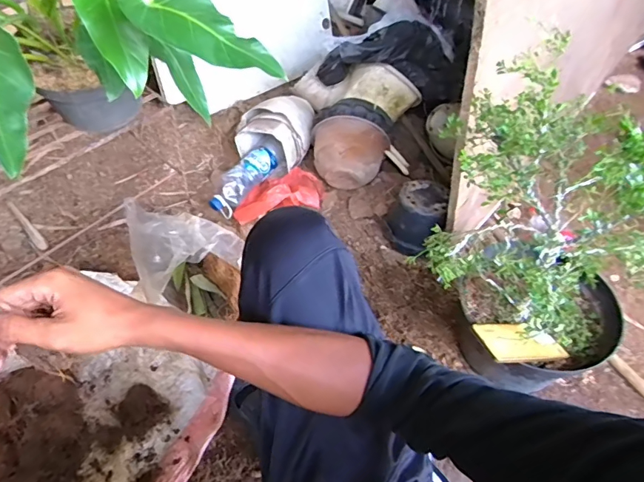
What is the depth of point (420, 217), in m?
1.050
